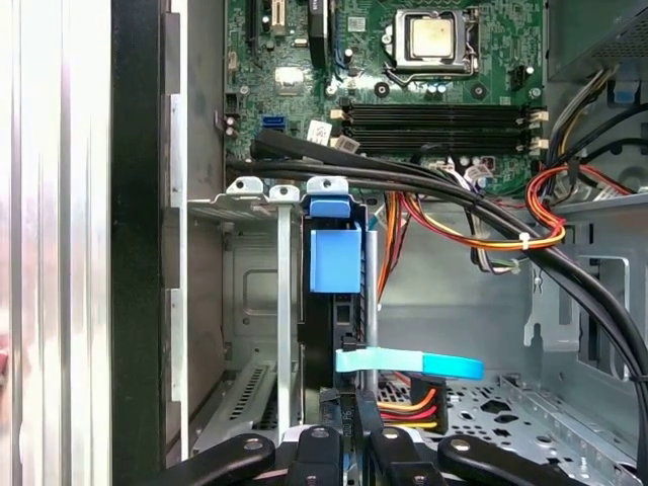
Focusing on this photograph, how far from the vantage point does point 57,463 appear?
32.9cm

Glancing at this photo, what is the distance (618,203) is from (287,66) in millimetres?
242

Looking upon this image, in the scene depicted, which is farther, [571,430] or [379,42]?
[379,42]

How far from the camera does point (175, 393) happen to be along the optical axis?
0.514 feet

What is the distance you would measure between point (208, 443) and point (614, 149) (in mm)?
358

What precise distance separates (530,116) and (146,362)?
299 millimetres

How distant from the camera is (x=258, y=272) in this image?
1.055 feet

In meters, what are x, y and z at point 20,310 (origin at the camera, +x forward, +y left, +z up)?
(0.325, 0.249, -0.051)

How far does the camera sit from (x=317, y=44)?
252 mm

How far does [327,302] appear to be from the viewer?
0.170m

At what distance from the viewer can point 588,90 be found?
0.972 ft

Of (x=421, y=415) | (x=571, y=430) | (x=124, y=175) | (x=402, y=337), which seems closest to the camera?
(x=124, y=175)

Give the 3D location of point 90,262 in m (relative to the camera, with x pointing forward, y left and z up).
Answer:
(0.324, 0.191, -0.012)

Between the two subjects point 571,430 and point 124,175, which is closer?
point 124,175

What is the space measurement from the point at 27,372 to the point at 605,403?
1.398ft

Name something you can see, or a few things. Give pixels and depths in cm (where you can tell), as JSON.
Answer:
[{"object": "disk", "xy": [335, 261], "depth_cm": 16.6}, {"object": "drive cage", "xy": [253, 197], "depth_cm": 17.8}, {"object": "light-blue data cable", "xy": [405, 361]}]

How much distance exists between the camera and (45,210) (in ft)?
1.063

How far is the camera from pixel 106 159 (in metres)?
0.325
